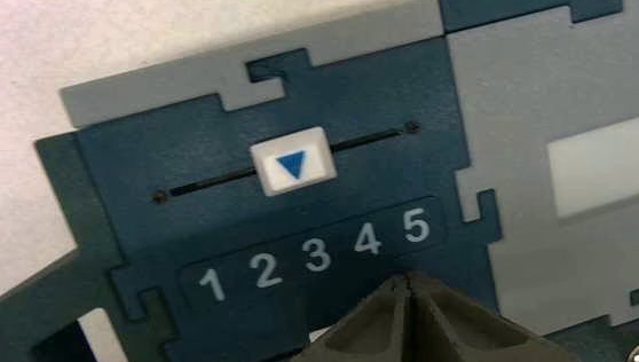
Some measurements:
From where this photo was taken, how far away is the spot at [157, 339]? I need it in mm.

approx. 142 millimetres

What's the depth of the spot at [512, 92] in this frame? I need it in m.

approx. 0.137 metres

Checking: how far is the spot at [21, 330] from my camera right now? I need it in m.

approx. 0.139 metres

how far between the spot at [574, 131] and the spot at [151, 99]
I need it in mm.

approx. 117 millimetres

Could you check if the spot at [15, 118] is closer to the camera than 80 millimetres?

no

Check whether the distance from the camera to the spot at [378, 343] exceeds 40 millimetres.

yes

